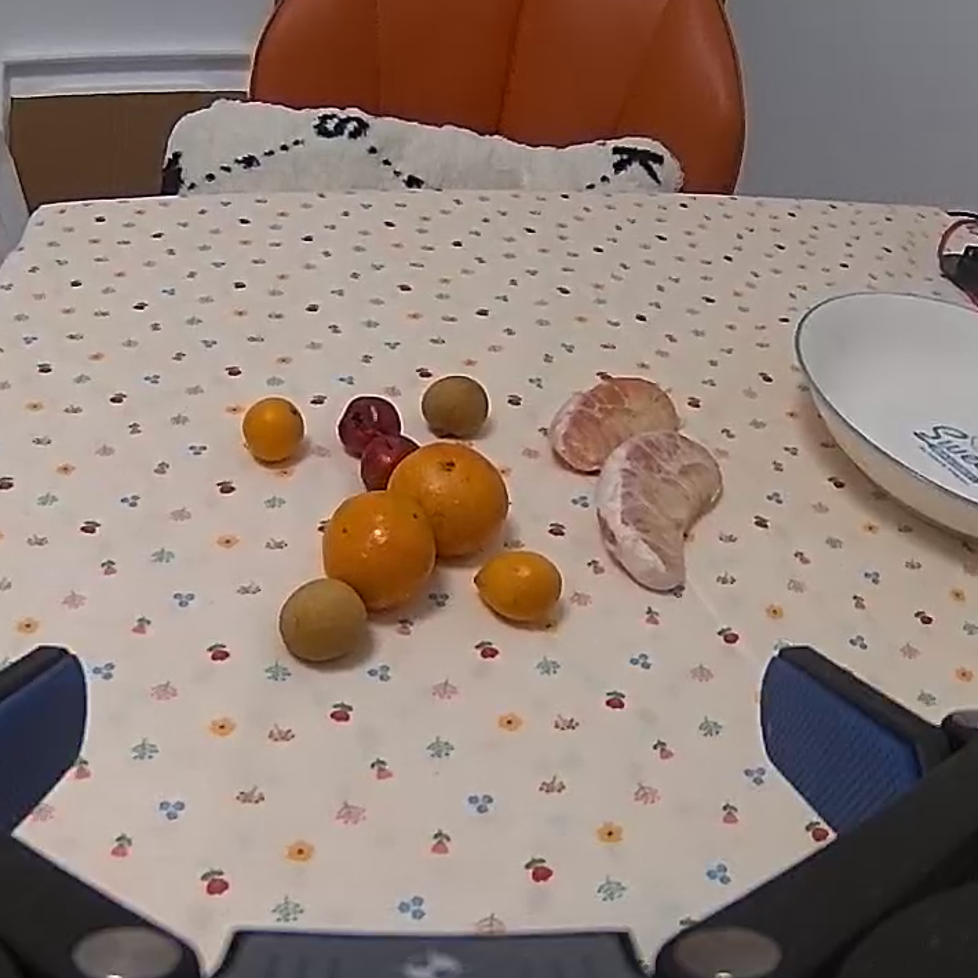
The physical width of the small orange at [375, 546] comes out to 0.038 m.
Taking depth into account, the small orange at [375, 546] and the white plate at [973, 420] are 0.342 m apart.
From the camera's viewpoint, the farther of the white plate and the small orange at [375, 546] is the white plate.
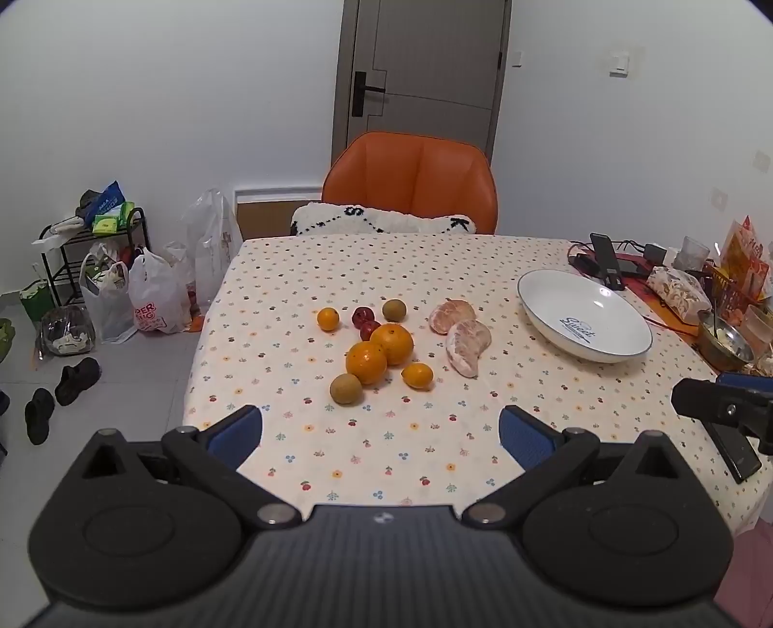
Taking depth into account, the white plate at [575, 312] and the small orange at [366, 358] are 0.336 m apart.
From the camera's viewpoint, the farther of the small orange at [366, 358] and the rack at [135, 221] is the rack.
